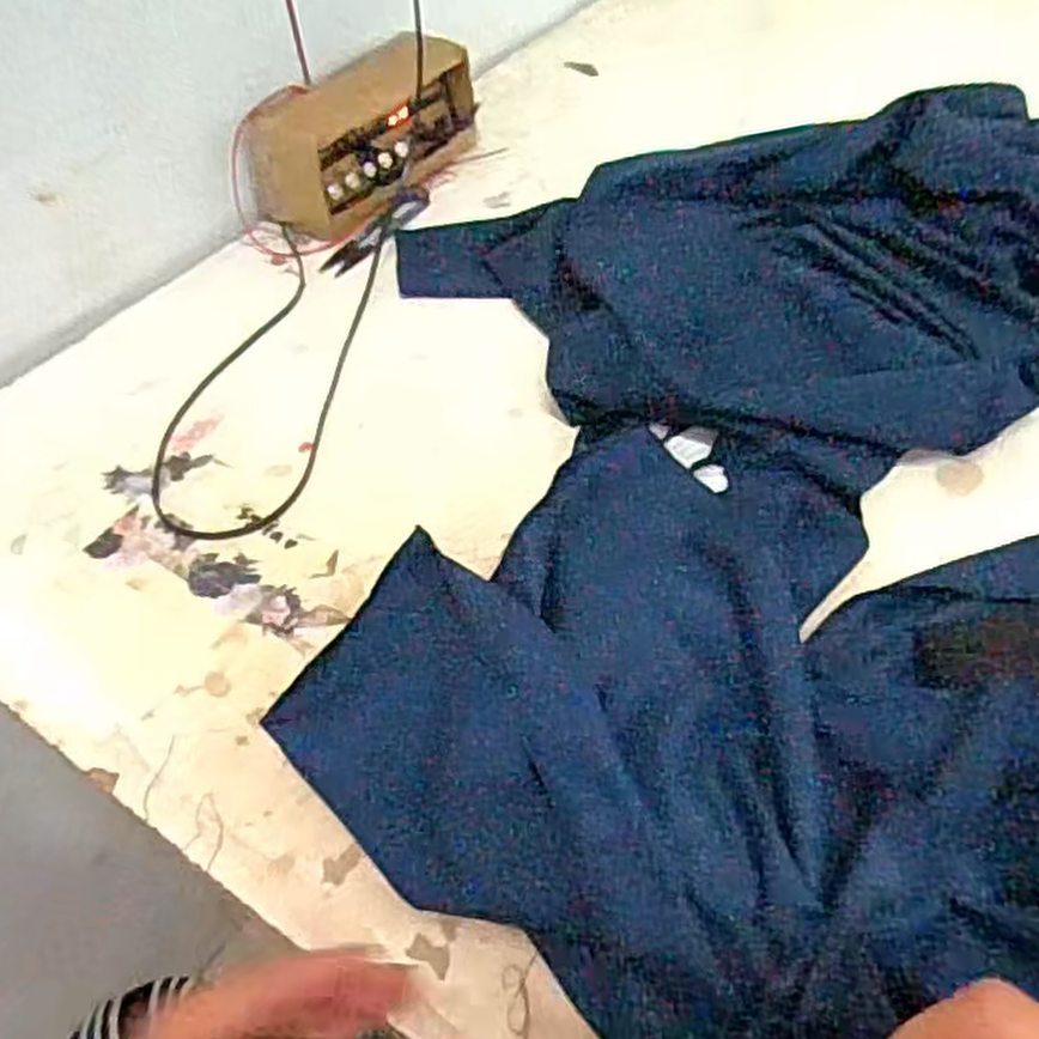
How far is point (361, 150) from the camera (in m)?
0.69
